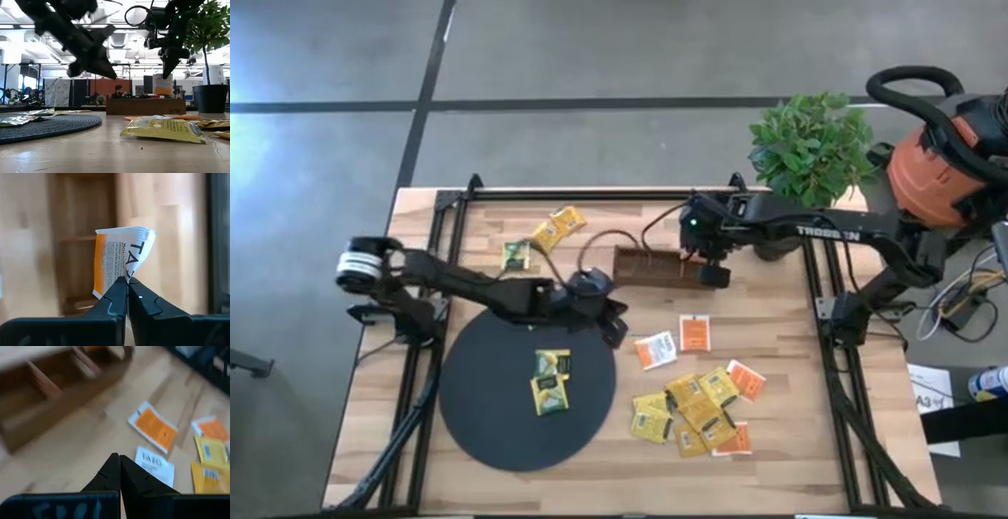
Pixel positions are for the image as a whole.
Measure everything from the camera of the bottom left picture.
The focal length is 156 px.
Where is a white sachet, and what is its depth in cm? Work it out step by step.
Location: (155, 464)
Edge pixels: (136, 452), (173, 477)
Apparent span = sqrt((173 - 136)^2 + (477 - 452)^2) = 45 px
Real span: about 7.0 cm
Depth = focal length * real span / apparent span = 156 * 7.0 / 45 = 24.3 cm
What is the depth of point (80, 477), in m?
0.194
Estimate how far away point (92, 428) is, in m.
0.233
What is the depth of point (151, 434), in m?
0.265
